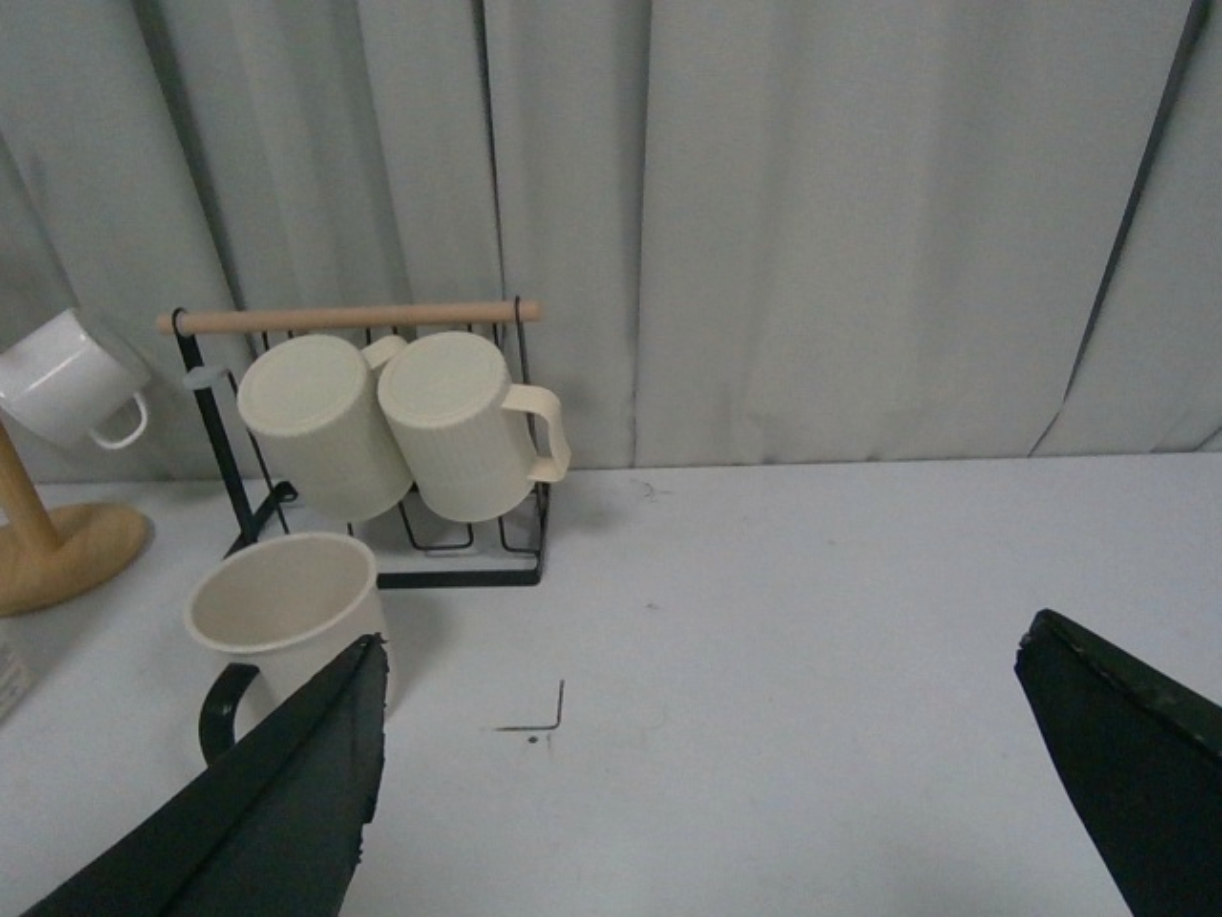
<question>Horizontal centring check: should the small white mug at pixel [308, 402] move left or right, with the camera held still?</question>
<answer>Right.</answer>
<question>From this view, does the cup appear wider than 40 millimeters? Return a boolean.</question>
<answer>True</answer>
